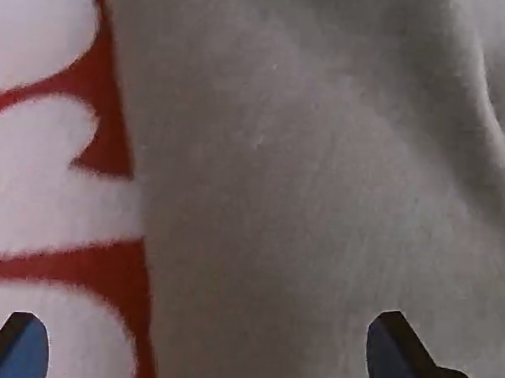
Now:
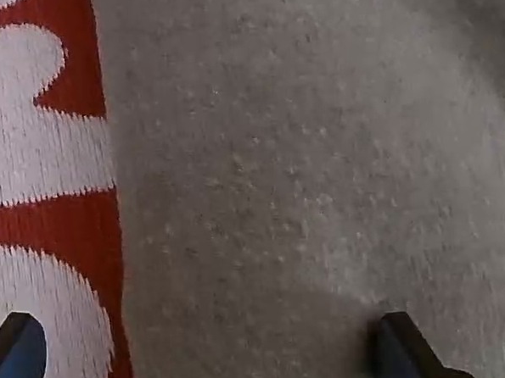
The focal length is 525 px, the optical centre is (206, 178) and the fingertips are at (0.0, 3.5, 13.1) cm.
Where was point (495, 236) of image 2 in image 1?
[458, 272]
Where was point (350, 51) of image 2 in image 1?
[329, 121]
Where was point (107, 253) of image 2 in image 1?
[135, 293]
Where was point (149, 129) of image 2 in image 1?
[167, 186]
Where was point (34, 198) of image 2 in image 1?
[72, 246]
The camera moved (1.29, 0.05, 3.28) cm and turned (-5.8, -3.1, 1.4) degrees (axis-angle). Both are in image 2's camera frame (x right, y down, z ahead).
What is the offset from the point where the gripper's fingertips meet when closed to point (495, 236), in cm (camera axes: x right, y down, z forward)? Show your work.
Same point in image 1: (458, 272)
Lens distortion: too large to triangulate
Depth by eye ≈ 12.1 cm
Right of the camera ≈ 7.5 cm
Down from the camera ≈ 1.5 cm
Offset = (right, down, depth) - fingertips = (7.5, 1.5, 12.1) - (0.0, 3.5, 13.1) = (7.5, -2.0, -1.0) cm
Would the fingertips close on that exact spot? no
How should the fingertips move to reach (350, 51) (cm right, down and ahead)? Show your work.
Same point in image 1: (329, 121)
Lens distortion: too large to triangulate
Depth by eye ≈ 12.1 cm
Right of the camera ≈ 3.5 cm
Down from the camera ≈ -3.1 cm
Offset = (right, down, depth) - fingertips = (3.5, -3.1, 12.1) - (0.0, 3.5, 13.1) = (3.5, -6.6, -1.0) cm
Would the fingertips close on that exact spot? no
